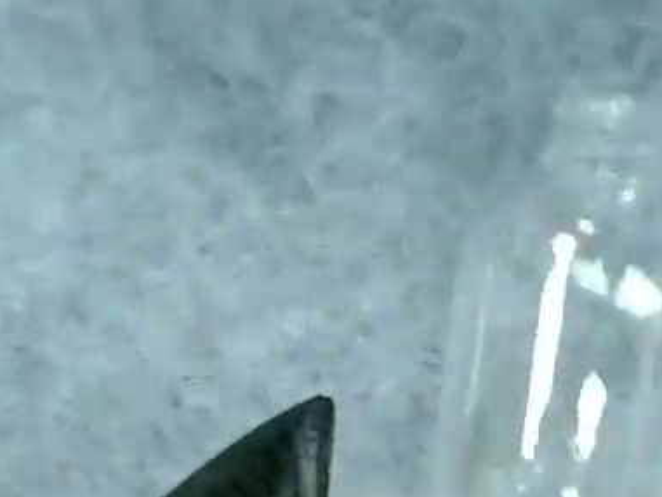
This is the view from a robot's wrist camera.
I'm trying to figure out if point <162, 410> or point <252, 132> is closer to the camera. Which?
Answer:
Point <252, 132>.
Need the closer of point <584, 103> and point <80, 179> to the camera.
Answer:
Point <584, 103>.
So how far away from us is point <556, 351> in this picture? I need it in inches.
Answer:
6.0 inches.
Can you measure point <80, 179> to point <162, 410>? I need it in inches.
Answer:
2.1 inches.
Distance, point <2, 106> to point <584, 103>? I need it in inches.
Answer:
4.2 inches.
How far would I have to move to get from point <252, 132> to point <556, 351> in a straight line? I need it in inches.
Answer:
2.9 inches.
Report the depth value at point <2, 106>. I need it in inches.
Answer:
6.0 inches.
Point <101, 228> is how far from the camera? I need it in inches.
Answer:
6.3 inches.
